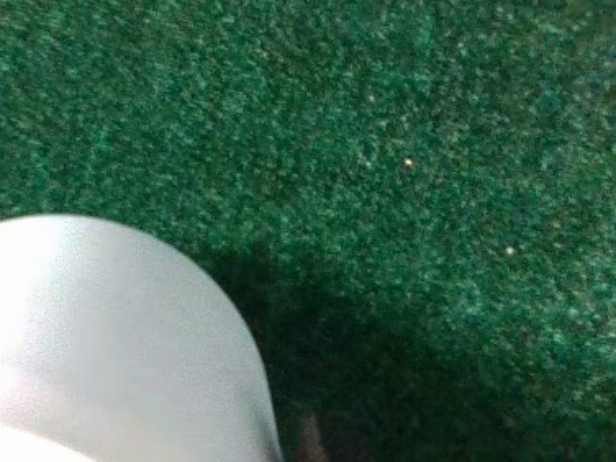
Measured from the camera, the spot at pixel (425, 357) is 0.19 metres away.
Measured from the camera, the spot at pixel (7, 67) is 0.19 metres away.
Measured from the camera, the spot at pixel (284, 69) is 0.19 metres away.
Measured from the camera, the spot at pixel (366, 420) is 0.19 metres away.
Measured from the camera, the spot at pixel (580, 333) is 0.19 metres away.
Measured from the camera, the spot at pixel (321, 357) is 0.19 metres away.
